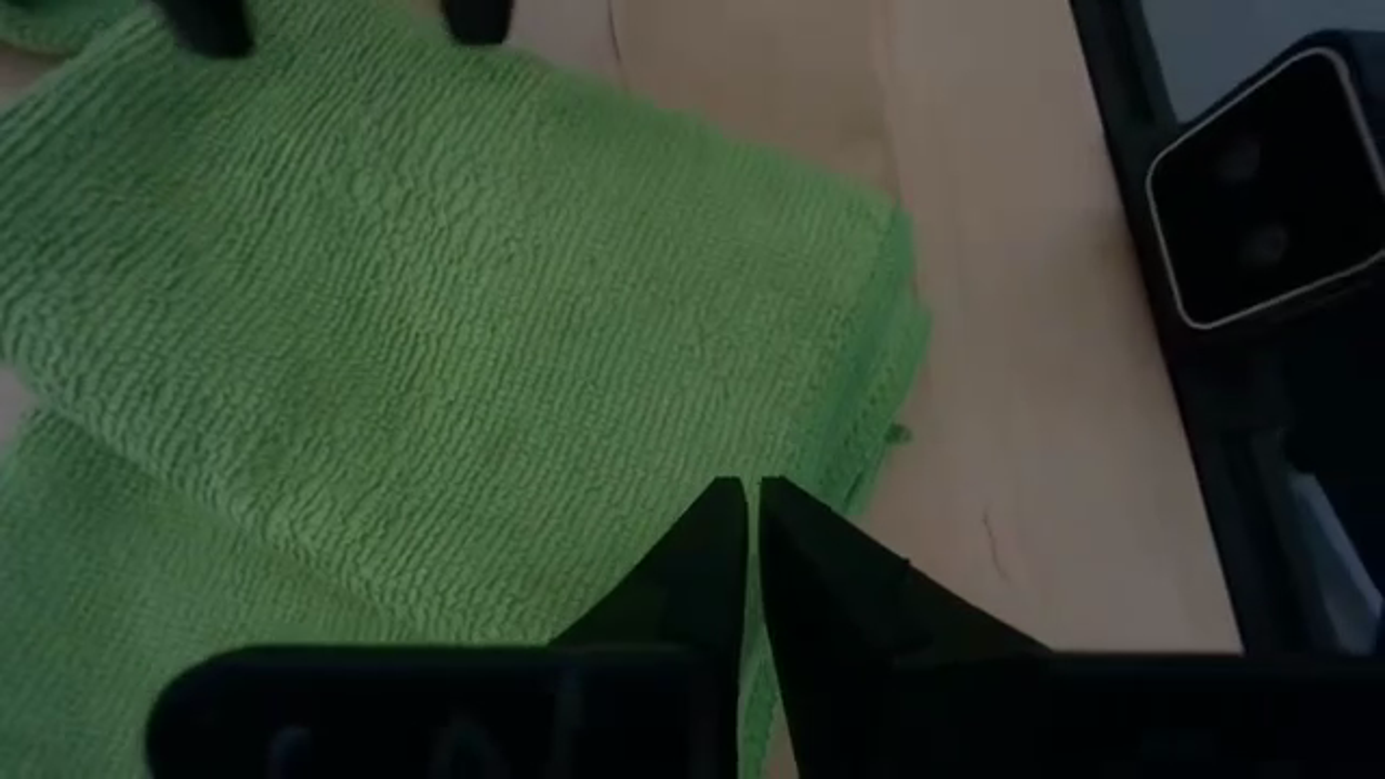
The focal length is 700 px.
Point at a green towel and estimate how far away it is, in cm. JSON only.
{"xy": [425, 304], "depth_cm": 14.0}
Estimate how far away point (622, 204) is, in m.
0.153
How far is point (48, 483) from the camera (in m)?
0.124
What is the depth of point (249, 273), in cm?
13.2
